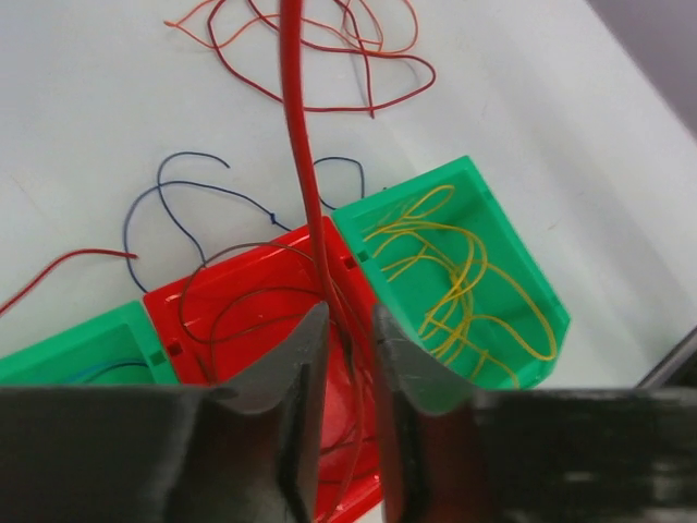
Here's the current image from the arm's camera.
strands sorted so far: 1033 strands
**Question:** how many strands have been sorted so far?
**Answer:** 1033 strands have been sorted so far.

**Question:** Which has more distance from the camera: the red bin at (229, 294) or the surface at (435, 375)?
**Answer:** The red bin at (229, 294).

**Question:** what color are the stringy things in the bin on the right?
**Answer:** they're yellow.

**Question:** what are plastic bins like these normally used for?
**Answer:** holding and sorting small items

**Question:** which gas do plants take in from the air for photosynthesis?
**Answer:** carbon dioxide

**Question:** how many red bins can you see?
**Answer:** just one

